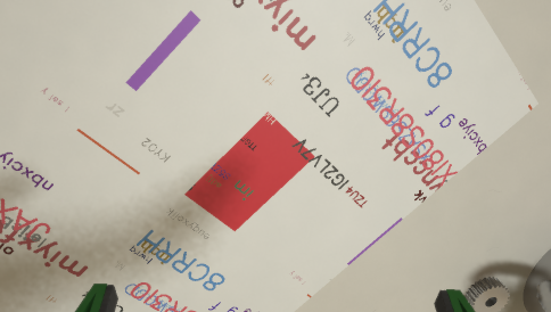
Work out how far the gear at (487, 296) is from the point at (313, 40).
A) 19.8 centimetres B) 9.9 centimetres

A

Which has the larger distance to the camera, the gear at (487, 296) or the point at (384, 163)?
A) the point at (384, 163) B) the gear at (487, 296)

B

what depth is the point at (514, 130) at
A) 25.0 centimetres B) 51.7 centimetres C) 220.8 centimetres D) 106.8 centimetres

A

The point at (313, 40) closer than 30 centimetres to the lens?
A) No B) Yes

B

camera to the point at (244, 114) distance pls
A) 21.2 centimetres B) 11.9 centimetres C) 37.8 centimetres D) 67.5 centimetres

A

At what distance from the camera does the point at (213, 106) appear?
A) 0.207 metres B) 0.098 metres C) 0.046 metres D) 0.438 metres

A

